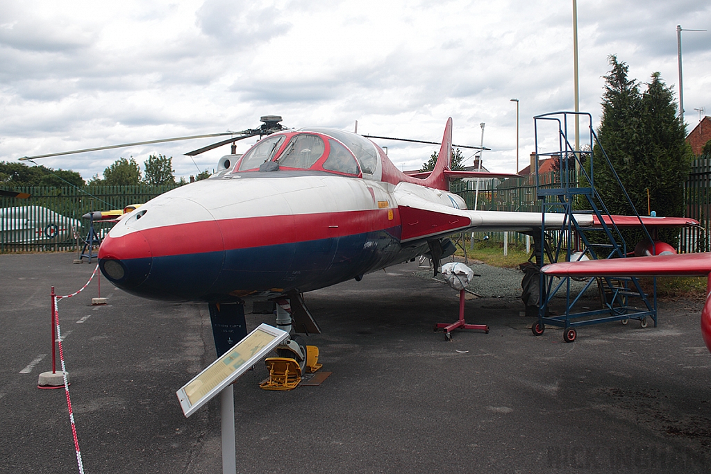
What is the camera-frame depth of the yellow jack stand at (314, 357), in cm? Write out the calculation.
Opposite edges: (313, 345), (313, 373)
True size across the line of sight ~ 31.1 cm
Size in the image = 373 - 345 = 28 px
Focal length ~ 520 px
Depth = focal length * true size / size in the image = 520 * 31.1 / 28 = 577.6 cm
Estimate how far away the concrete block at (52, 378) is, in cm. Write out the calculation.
Opposite edges: (38, 379), (63, 379)
True size across the line of sight ~ 26.4 cm
Size in the image = 63 - 38 = 25 px
Depth = focal length * true size / size in the image = 520 * 26.4 / 25 = 549.1 cm
